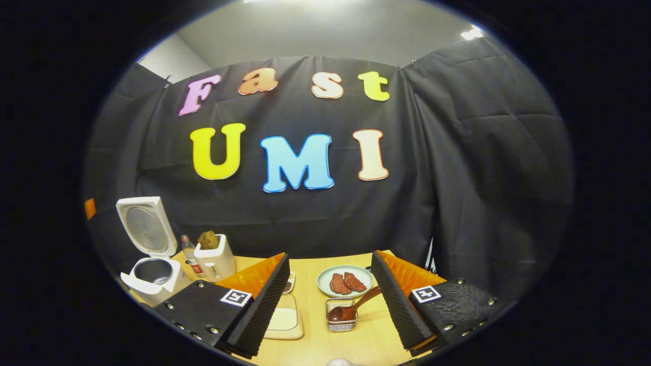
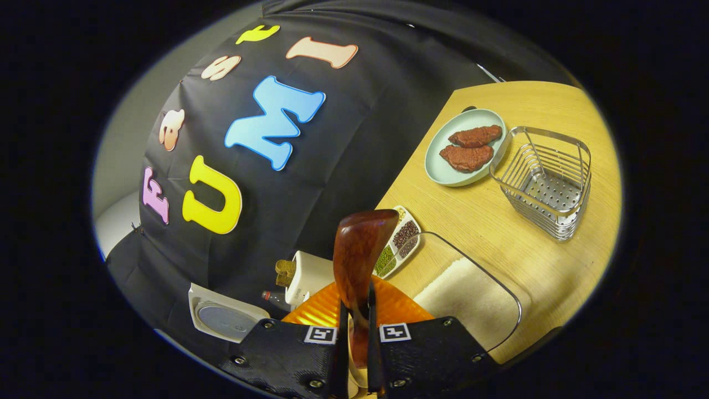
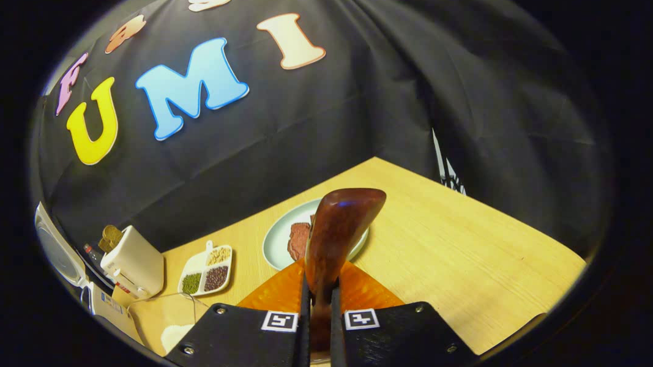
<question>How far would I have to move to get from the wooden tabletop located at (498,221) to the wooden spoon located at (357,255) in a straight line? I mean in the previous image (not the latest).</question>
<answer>~0.224 m</answer>
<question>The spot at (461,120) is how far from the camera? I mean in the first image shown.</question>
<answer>~0.584 m</answer>
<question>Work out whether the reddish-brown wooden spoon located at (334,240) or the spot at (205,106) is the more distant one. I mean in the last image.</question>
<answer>the spot at (205,106)</answer>
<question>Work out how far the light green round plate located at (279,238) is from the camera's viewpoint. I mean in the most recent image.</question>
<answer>~0.352 m</answer>
